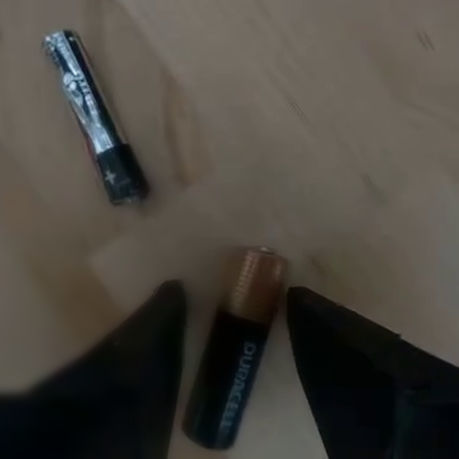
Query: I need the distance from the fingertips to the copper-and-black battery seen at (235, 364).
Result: 1.8 centimeters.
